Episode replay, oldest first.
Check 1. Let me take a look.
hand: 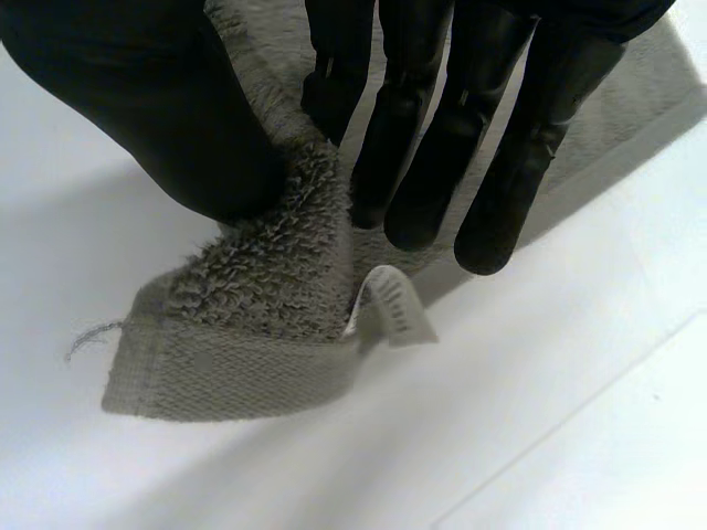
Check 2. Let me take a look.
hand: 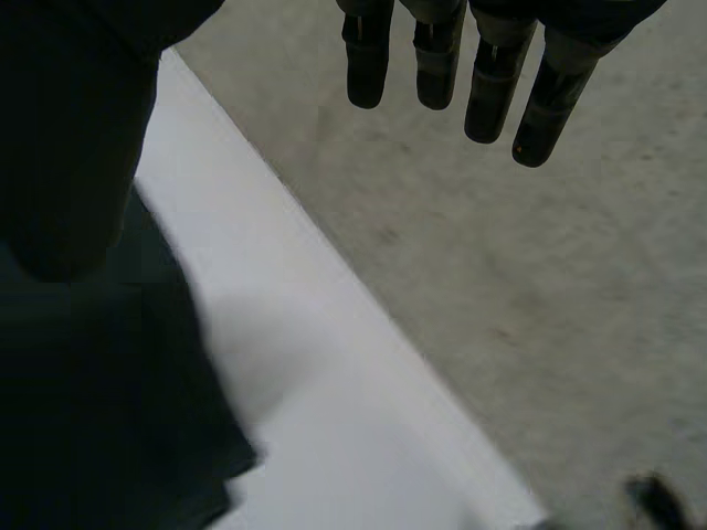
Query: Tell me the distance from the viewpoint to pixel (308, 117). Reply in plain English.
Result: Roughly 62.7 cm from the viewpoint.
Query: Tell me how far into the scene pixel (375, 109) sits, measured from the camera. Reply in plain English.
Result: 59.6 cm from the camera.
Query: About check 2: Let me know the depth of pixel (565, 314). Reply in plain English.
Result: Depth: 55.2 cm.
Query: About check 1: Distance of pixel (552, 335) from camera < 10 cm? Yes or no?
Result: No
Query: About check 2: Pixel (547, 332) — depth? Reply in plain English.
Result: Close to 56.2 cm.
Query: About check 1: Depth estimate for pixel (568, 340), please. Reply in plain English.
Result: 22.6 cm.
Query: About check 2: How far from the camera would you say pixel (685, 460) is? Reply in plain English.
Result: Estimated at 53.0 cm.
